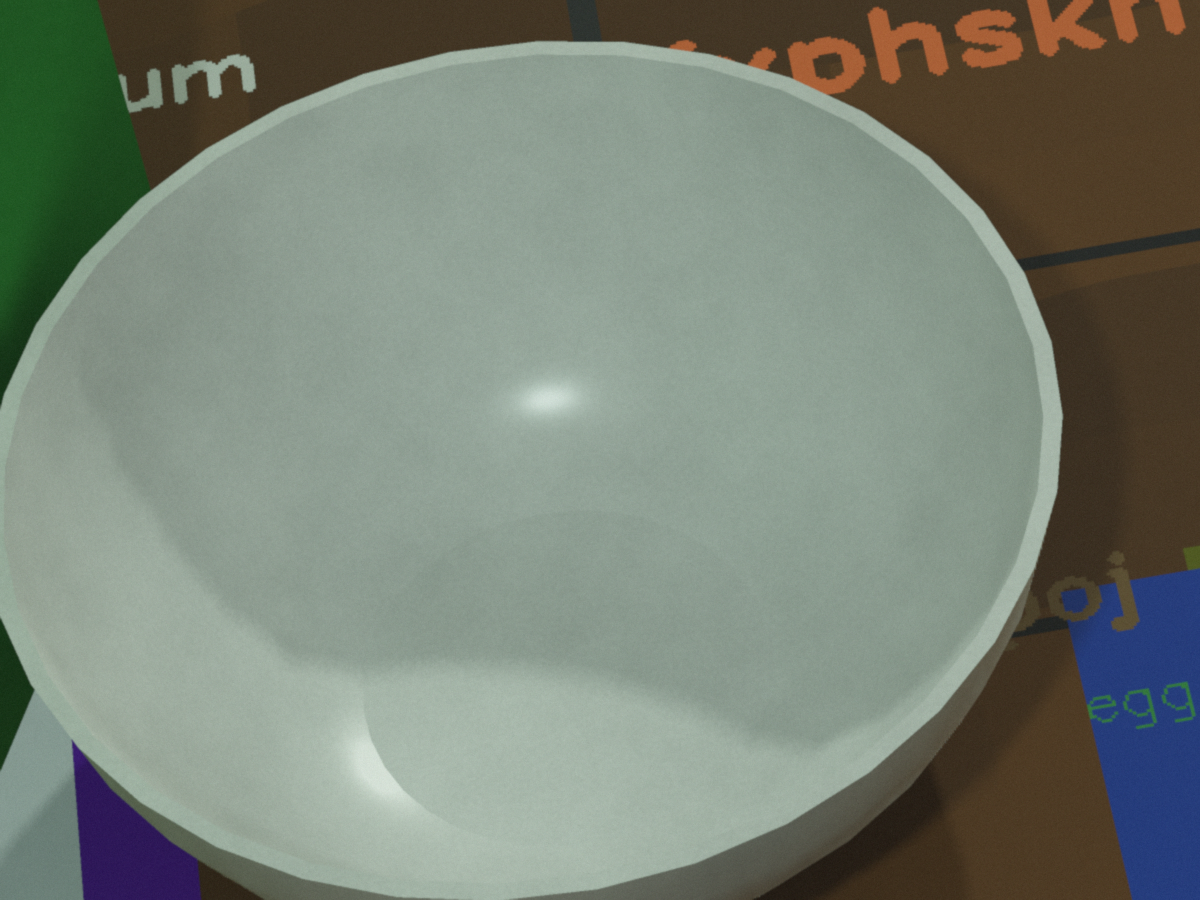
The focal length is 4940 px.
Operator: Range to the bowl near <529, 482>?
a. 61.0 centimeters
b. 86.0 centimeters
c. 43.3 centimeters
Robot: b.
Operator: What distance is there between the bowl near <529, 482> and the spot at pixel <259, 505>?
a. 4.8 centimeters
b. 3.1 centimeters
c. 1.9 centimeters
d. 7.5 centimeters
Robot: a.
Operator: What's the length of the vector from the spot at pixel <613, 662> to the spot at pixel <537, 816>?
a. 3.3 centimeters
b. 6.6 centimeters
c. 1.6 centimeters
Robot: a.
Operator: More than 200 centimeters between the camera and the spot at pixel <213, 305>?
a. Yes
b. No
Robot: b.
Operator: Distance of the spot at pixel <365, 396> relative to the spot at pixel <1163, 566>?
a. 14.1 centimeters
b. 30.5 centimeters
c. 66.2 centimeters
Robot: a.
